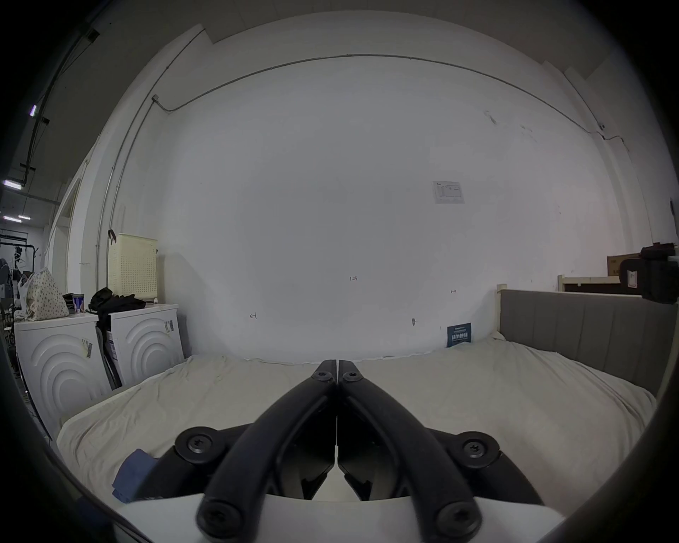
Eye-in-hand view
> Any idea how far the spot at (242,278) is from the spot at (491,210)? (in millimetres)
1753 mm
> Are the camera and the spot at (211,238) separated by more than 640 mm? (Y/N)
Y
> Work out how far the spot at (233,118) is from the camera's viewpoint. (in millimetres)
1252 mm
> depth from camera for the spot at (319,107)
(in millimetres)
1206 mm
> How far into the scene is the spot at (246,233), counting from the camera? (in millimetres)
1199 mm
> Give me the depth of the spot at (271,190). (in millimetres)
1197 mm
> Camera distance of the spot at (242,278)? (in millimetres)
1191 mm
